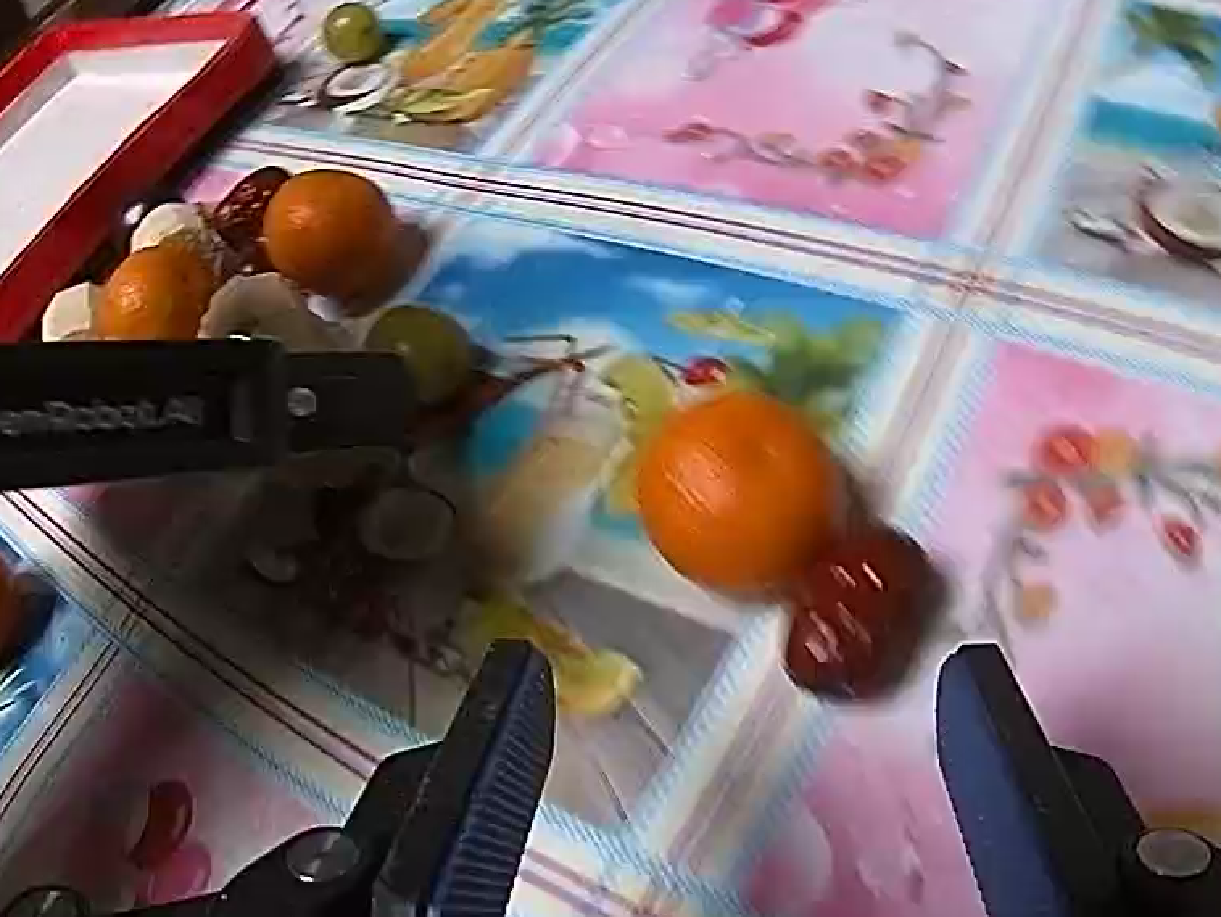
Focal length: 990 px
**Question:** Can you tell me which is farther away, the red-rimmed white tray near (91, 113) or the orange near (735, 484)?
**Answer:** red-rimmed white tray

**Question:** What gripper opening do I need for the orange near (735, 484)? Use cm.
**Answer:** 3.6

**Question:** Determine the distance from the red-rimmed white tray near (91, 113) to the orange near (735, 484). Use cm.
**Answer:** 40.2

